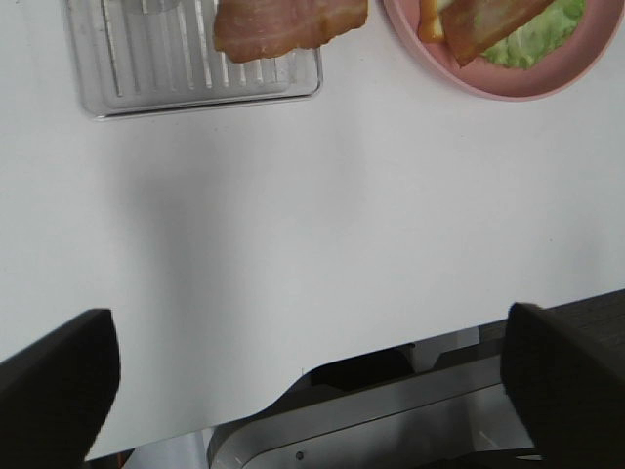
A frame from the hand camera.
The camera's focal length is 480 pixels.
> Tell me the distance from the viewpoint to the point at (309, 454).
373 mm
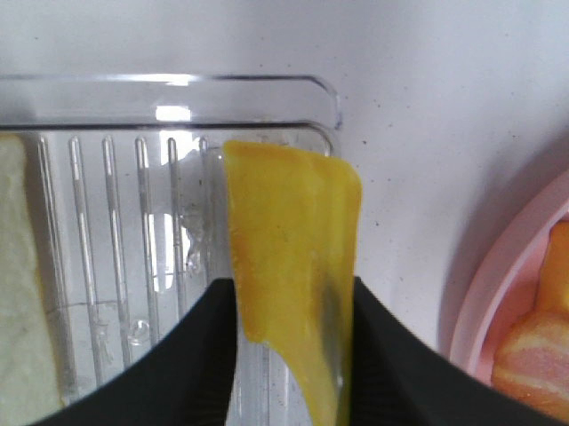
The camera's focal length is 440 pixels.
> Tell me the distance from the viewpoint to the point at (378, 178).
170 mm
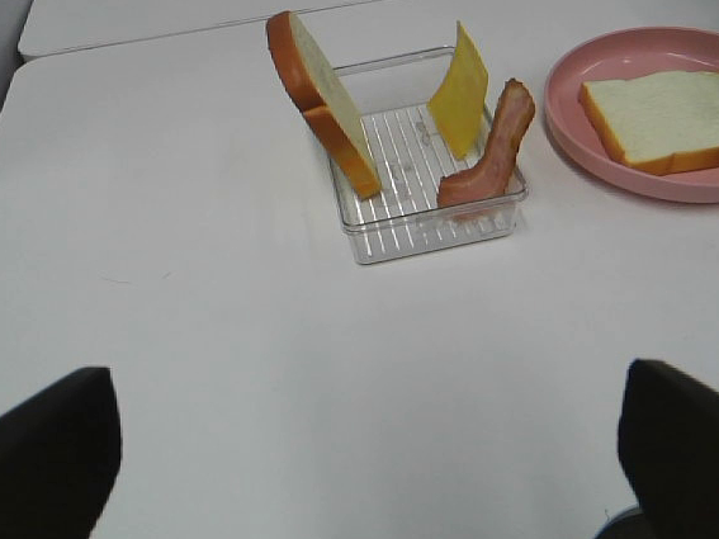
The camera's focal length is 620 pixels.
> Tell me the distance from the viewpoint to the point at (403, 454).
373 mm
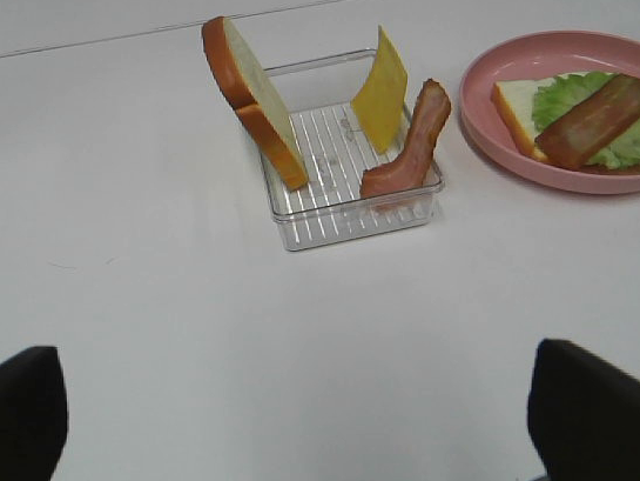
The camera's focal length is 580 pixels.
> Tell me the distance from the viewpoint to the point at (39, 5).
737 mm
